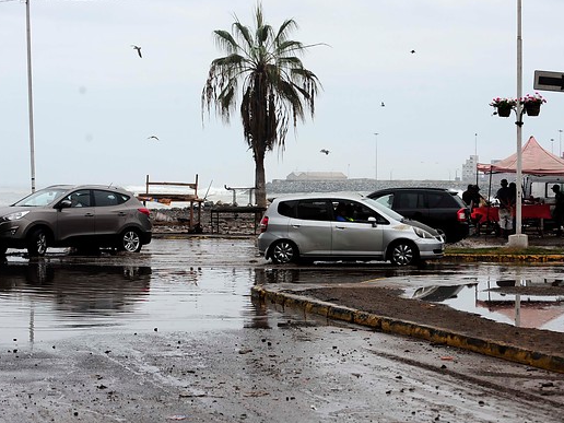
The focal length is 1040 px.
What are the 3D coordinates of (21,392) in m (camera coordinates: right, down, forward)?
(-2.01, 1.40, 8.08)

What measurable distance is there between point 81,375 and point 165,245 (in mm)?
21652

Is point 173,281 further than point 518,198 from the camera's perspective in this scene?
No

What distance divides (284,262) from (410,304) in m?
8.83

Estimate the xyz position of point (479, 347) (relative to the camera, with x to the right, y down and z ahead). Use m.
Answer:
(1.95, 1.34, 10.28)

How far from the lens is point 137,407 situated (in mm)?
7522

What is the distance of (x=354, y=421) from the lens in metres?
7.06

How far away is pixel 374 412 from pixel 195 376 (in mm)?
1999

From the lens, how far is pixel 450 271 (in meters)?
20.6

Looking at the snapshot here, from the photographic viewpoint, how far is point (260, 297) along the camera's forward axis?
15.4 metres

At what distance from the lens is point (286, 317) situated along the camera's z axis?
13142 millimetres

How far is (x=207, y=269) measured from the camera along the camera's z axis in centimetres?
2139

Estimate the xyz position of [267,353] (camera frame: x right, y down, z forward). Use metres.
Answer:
(-0.14, 1.36, 10.03)

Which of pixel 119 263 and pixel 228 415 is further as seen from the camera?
pixel 119 263

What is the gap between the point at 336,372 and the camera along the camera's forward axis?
900 cm

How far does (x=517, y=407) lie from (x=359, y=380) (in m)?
1.49

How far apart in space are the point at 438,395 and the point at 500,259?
16431 mm

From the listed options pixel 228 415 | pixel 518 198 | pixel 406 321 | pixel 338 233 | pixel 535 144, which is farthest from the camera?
pixel 535 144

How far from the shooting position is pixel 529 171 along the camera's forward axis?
36703mm

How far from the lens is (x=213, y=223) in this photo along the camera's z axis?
42991 millimetres

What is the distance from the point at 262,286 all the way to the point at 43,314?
3.78m

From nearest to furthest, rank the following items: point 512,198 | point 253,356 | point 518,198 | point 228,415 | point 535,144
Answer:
point 228,415, point 253,356, point 518,198, point 512,198, point 535,144

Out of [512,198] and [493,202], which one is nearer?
[512,198]
